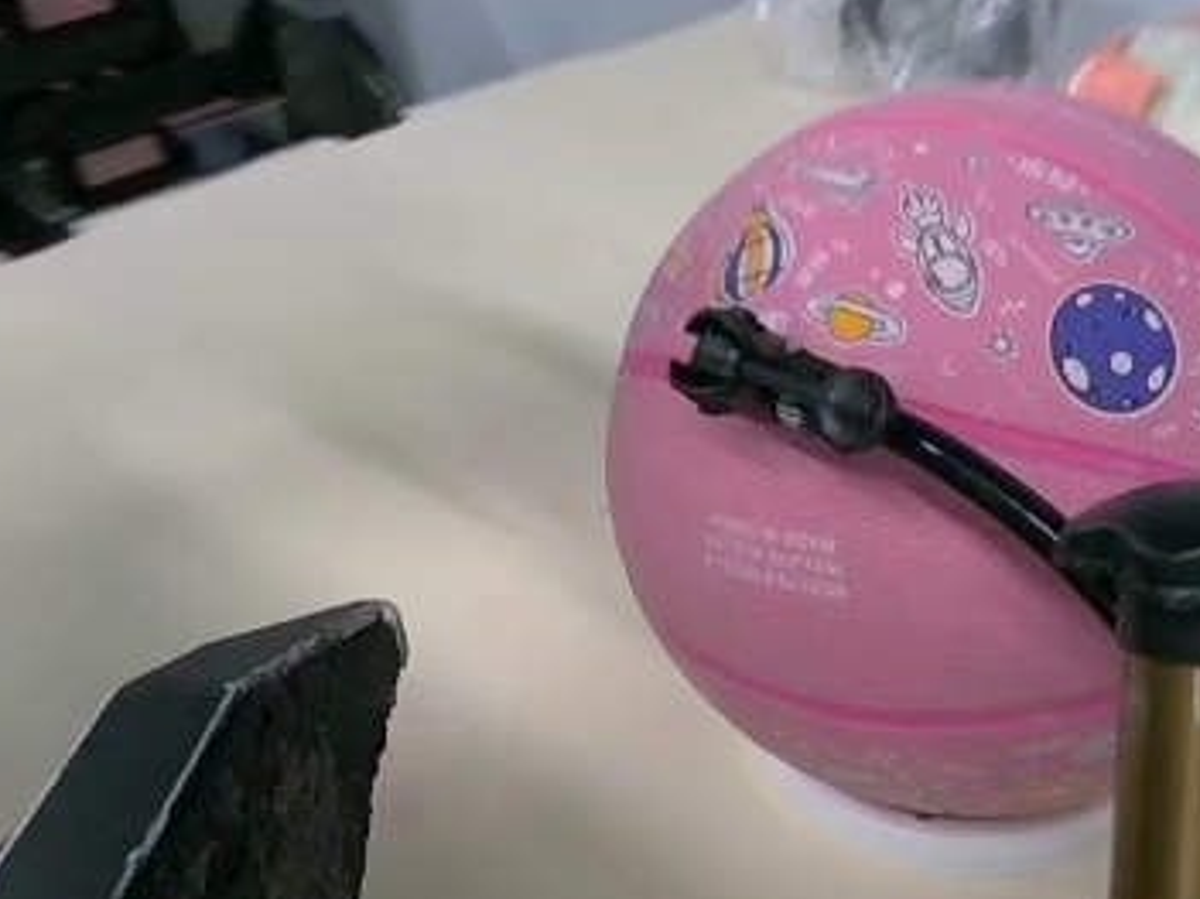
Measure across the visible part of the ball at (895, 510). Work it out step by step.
Physical span ≈ 15.9 cm
Opposite edges: (733, 720), (1177, 147)
Span in the image = sqrt((1177 - 733)^2 + (720 - 147)^2) = 725 px
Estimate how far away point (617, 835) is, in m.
0.353
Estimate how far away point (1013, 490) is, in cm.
23.1
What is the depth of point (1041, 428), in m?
0.252
